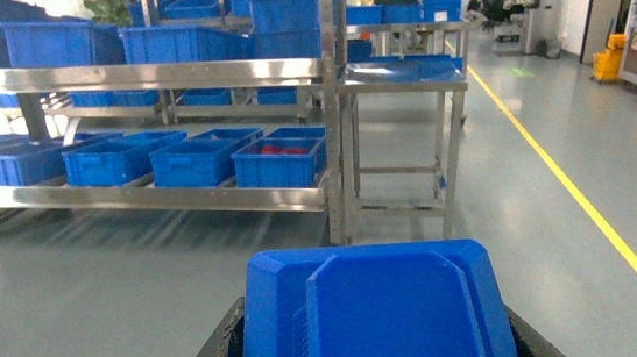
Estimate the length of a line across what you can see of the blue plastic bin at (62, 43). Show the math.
Actual size ≈ 17.2 cm
Edge pixels: (62, 22), (64, 66)
Size in pixels = √((64 − 62)² + (66 − 22)²) = 44 px
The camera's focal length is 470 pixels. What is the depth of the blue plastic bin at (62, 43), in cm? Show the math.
Depth = focal length × actual size ÷ size in pixels = 470 × 17.2 ÷ 44 = 183.7 cm
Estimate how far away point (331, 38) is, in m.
1.86
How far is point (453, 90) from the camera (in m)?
1.91
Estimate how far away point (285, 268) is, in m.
0.08
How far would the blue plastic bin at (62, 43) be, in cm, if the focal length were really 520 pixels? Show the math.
Depth = focal length × actual size ÷ size in pixels = 520 × 17.2 ÷ 44 = 203.3 cm
